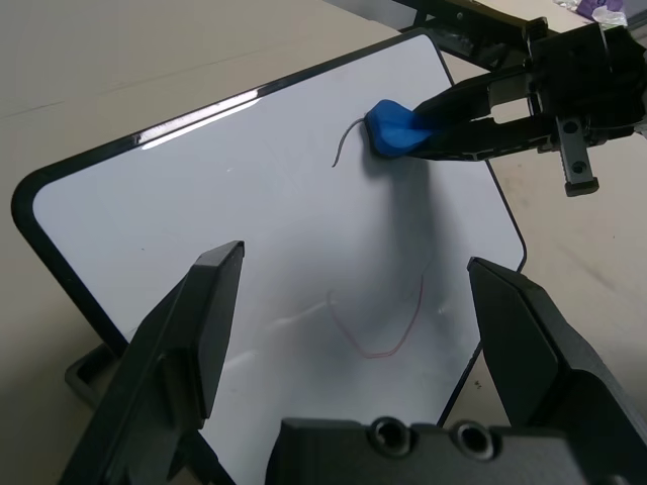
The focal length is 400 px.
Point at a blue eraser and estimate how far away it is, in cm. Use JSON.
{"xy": [398, 130], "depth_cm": 21.2}
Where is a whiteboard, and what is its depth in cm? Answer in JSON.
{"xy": [360, 247], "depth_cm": 19.6}
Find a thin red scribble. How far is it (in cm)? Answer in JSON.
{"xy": [349, 335], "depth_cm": 18.6}
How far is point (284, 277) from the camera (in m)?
0.16
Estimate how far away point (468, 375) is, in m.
0.25
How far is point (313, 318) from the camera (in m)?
0.17
